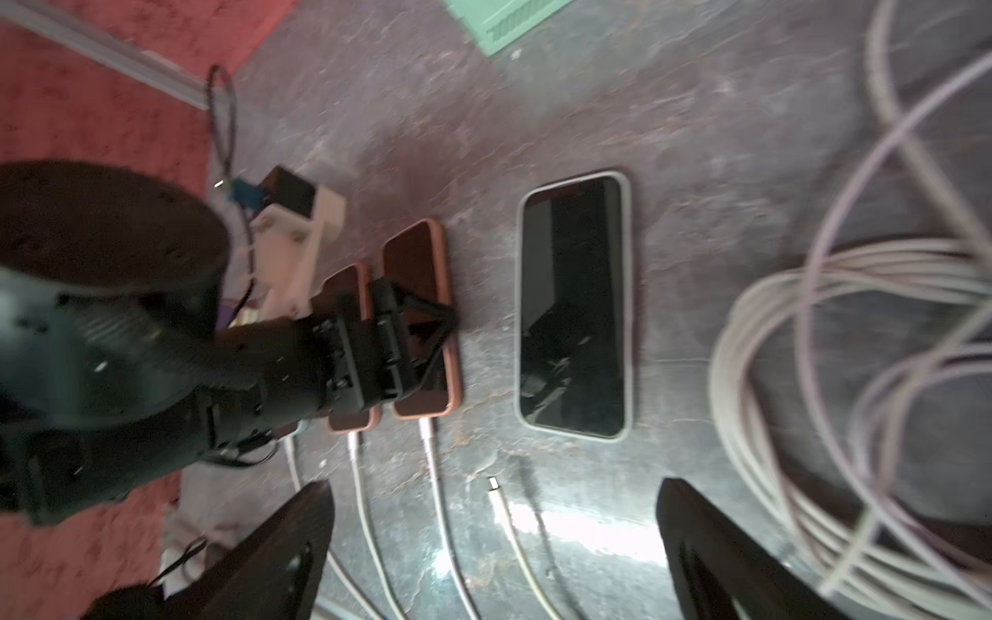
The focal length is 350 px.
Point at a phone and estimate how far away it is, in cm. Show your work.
Position in the image: (573, 218)
Edge pixels: (574, 178), (574, 434)
Apparent size = 434 - 178 = 256 px
True size: about 15.2 cm
Distance from the camera = focal length * true size / apparent size = 350 * 15.2 / 256 = 20.8 cm
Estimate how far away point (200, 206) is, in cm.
13.1
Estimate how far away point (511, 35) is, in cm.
27.6
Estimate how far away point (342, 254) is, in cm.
38.3
